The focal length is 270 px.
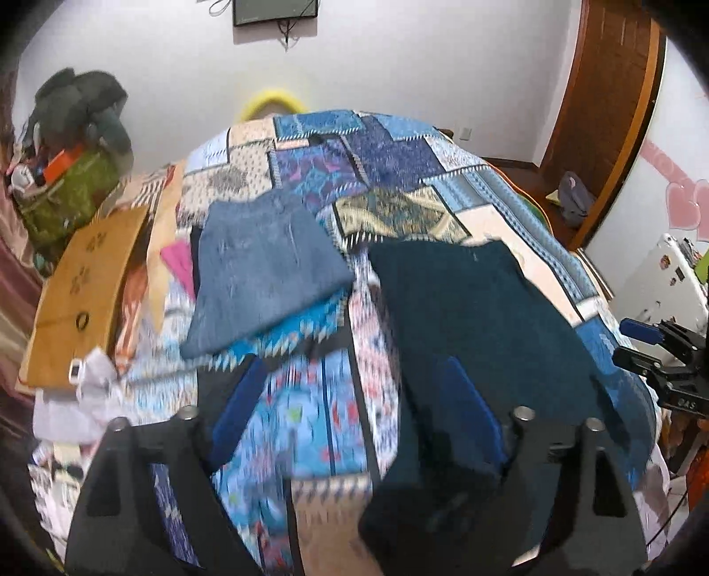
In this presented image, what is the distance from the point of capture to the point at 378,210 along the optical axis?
17.14 inches

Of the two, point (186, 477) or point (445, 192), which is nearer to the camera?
point (186, 477)

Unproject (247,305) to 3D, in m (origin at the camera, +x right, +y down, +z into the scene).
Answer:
(-0.137, 0.025, 0.327)

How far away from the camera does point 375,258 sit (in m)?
0.279

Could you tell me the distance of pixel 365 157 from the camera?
604 mm

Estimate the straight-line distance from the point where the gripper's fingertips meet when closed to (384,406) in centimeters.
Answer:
9.8

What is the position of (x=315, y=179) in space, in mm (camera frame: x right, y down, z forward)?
(-92, -239, 577)

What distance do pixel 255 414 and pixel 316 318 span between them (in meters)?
0.122

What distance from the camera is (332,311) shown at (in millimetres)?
298

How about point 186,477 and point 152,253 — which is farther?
point 152,253

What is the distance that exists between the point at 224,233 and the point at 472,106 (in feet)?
5.791

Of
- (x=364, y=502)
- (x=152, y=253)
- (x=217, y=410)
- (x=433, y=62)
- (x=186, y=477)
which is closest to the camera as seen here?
(x=186, y=477)

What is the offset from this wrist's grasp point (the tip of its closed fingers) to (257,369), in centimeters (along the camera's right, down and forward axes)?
(-3.9, -0.1, -3.0)

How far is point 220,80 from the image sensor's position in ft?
3.073

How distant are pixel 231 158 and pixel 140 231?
29.3 cm

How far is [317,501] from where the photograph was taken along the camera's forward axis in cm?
14.8

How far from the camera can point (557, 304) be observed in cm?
31.6

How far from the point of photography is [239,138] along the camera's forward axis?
594 mm

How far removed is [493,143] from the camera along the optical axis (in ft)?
5.450

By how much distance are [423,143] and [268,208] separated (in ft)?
1.404

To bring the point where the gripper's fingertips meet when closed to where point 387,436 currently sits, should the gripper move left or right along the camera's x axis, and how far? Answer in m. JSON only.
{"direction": "right", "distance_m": 0.024}

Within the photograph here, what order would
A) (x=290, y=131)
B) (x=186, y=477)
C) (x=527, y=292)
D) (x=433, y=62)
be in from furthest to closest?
(x=433, y=62) → (x=290, y=131) → (x=527, y=292) → (x=186, y=477)

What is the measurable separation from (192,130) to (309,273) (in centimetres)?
137.9

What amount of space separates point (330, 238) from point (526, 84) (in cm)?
205.6

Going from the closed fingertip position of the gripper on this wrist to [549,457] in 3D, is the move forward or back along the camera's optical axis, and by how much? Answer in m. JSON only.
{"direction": "back", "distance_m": 0.082}

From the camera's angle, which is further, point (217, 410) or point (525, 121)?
point (525, 121)

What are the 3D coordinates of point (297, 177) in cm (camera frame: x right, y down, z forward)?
(-13.4, -24.7, 58.1)
